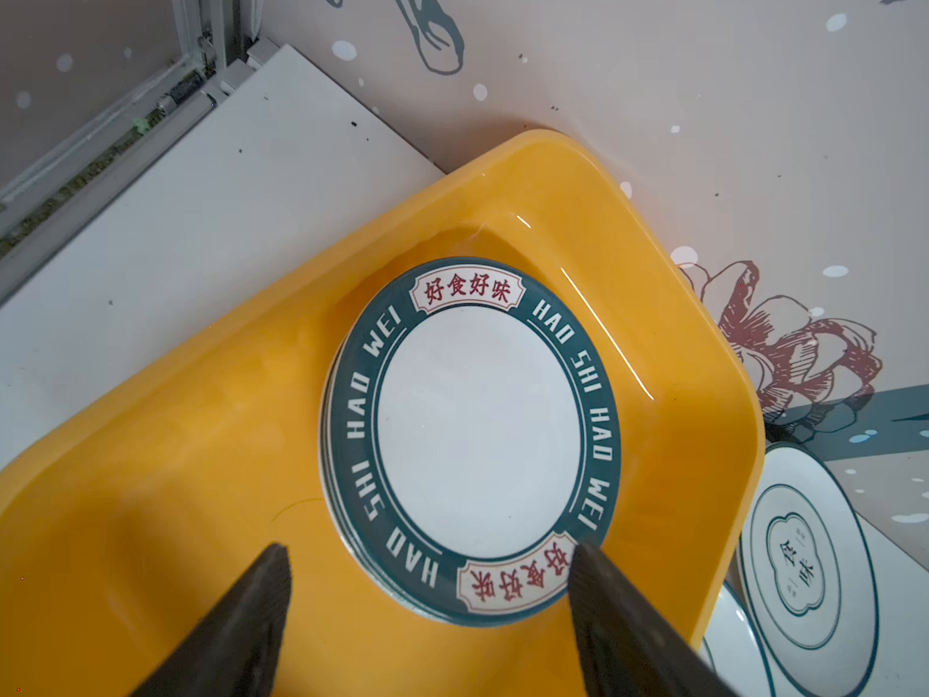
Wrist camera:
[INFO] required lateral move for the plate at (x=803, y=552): right
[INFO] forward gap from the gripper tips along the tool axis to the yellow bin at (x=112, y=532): 2.2 in
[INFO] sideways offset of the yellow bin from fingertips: left: 5.2 in
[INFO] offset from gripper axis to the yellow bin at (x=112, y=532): left: 5.2 in; down: 2.3 in
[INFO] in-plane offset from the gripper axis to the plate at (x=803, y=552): right: 13.0 in; down: 9.0 in
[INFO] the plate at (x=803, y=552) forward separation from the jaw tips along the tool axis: 6.5 in
